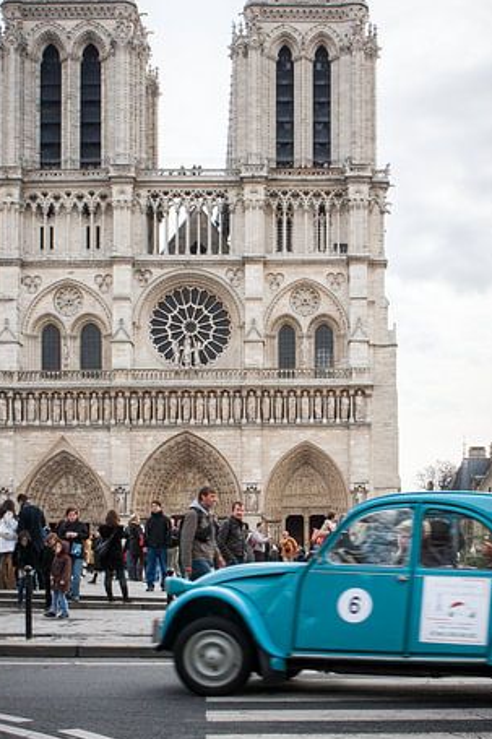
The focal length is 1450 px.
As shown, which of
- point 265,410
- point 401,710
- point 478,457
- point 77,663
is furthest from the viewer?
point 478,457

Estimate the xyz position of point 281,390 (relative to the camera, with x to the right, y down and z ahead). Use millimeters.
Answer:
(1284, 759, 52107)

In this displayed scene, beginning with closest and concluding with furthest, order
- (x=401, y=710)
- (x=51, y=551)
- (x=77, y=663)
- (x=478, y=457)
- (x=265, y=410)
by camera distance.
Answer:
(x=401, y=710)
(x=77, y=663)
(x=51, y=551)
(x=265, y=410)
(x=478, y=457)

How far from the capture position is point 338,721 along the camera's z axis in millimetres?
9113

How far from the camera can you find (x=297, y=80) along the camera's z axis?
54.3 meters

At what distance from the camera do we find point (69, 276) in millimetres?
53202

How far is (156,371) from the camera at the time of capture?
52.5m

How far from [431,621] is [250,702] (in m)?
1.36

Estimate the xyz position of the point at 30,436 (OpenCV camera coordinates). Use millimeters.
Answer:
(-7783, 2399, 52127)

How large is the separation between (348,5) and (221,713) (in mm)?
47828

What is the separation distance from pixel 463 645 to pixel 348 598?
846mm

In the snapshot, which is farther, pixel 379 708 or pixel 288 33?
pixel 288 33

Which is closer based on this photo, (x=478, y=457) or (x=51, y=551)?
(x=51, y=551)

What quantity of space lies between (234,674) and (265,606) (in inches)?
21.1

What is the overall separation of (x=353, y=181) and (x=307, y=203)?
1924mm

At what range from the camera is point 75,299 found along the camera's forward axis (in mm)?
53387

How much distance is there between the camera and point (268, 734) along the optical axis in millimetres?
8600

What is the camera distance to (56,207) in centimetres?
5346

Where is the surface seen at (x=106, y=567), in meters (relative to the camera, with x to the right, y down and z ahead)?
(-2.00, 2.84, 20.73)

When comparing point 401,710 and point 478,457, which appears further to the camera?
point 478,457

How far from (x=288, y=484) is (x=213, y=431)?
11.2 feet

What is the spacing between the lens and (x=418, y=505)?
10079 millimetres

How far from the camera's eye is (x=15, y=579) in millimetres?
22353
